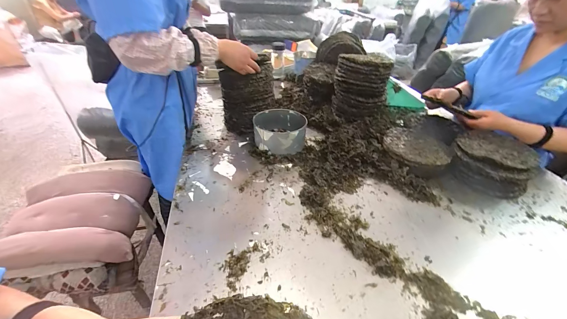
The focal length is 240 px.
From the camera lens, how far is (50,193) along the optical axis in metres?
0.880

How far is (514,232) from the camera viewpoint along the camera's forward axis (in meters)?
0.606

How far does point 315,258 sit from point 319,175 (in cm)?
25.8

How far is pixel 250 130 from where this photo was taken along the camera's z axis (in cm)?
92.7

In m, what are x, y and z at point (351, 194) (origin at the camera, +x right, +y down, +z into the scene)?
(0.192, 0.099, 0.681)

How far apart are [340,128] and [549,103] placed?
682mm

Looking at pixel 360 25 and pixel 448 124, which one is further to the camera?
pixel 360 25

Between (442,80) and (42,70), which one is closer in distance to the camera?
(42,70)

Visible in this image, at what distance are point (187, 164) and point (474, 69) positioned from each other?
1241 millimetres

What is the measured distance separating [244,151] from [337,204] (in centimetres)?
36.8

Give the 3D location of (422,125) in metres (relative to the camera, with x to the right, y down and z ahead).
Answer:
(0.544, -0.133, 0.947)

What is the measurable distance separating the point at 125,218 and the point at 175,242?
433mm

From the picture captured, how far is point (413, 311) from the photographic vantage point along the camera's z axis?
44.5 centimetres

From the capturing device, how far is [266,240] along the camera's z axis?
0.547 meters

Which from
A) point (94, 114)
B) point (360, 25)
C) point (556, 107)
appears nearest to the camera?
point (556, 107)

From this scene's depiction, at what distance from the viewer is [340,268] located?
1.651 feet

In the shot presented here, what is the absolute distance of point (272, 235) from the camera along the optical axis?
0.557 meters

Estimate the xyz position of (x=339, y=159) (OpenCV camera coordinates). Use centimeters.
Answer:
(18.0, -0.1, 77.7)

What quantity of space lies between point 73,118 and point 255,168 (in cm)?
168.4

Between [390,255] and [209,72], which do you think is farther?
[209,72]

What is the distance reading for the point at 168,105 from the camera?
2.479 ft

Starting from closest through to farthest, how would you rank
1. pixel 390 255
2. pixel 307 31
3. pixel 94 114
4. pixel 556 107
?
1. pixel 390 255
2. pixel 556 107
3. pixel 94 114
4. pixel 307 31

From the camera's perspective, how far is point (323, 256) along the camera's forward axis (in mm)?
523
